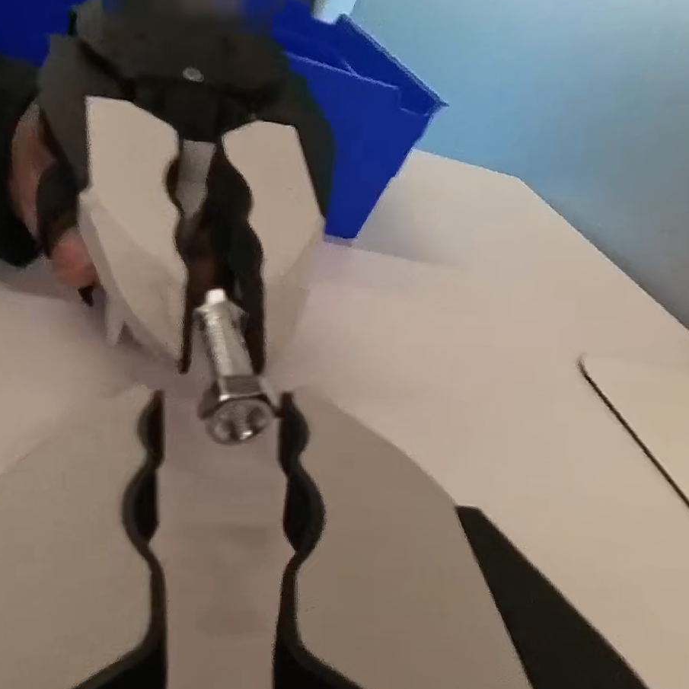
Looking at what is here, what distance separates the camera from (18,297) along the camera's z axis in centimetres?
26.3

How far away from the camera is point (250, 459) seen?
24.4 centimetres

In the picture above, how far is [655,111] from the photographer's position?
68.0 centimetres

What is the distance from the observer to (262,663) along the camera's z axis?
6.91 inches

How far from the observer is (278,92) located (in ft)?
0.726

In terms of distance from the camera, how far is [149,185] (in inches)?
6.80

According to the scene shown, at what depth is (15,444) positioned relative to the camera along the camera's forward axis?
7.84 inches

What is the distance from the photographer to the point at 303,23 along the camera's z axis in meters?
0.544
